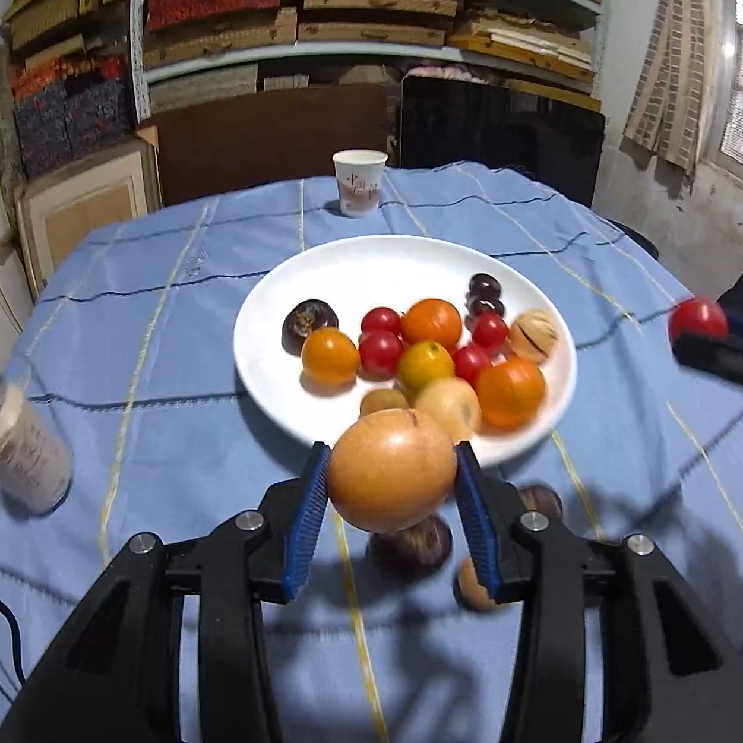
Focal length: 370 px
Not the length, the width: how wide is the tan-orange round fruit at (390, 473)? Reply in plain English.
4.0 cm, roughly.
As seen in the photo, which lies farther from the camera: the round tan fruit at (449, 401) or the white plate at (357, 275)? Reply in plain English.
It's the white plate.
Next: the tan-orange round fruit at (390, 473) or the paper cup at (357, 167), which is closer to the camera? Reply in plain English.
I'd say the tan-orange round fruit.
